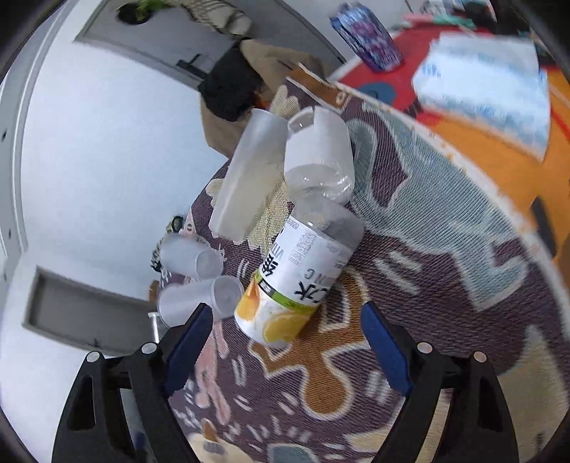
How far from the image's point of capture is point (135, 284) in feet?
7.67

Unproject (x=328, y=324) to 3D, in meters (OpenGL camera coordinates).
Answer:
(0.041, -0.075, -0.192)

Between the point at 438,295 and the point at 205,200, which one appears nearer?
the point at 438,295

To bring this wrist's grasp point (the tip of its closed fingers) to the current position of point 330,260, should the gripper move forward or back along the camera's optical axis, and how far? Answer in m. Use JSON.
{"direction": "forward", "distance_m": 0.032}

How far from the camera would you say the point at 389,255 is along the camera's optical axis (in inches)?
6.70

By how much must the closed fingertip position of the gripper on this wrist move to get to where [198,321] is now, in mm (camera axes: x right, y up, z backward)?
(-43, -1, 35)

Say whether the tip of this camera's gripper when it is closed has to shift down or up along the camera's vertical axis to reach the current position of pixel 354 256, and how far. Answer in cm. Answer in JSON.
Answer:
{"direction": "up", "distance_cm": 2.6}

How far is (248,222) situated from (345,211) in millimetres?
190

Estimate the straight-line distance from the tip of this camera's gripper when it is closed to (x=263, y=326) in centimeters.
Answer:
5.7

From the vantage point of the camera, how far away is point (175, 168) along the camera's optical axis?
5.049 ft

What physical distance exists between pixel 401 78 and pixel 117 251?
8.574 feet

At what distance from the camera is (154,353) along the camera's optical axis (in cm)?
6.6

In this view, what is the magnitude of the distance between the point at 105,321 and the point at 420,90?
3.04 m

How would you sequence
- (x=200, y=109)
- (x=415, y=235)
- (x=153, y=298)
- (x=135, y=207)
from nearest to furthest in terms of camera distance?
1. (x=415, y=235)
2. (x=200, y=109)
3. (x=135, y=207)
4. (x=153, y=298)

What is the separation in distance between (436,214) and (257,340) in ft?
0.60

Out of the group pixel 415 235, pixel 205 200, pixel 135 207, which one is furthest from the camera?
pixel 135 207

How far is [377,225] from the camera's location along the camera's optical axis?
0.19 meters

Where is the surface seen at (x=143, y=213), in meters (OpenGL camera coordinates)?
(-1.310, 0.282, -1.706)

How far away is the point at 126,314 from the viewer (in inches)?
83.56

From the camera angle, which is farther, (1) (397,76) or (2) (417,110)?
(1) (397,76)

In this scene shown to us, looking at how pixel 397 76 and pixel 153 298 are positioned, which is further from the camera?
pixel 153 298

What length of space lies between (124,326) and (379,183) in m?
2.94

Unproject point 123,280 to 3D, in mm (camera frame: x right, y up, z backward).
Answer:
(-2060, -464, -2207)

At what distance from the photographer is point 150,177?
1497 millimetres

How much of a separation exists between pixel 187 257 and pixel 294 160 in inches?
9.94

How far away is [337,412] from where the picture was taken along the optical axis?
0.15 meters

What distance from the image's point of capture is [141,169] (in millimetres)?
1415
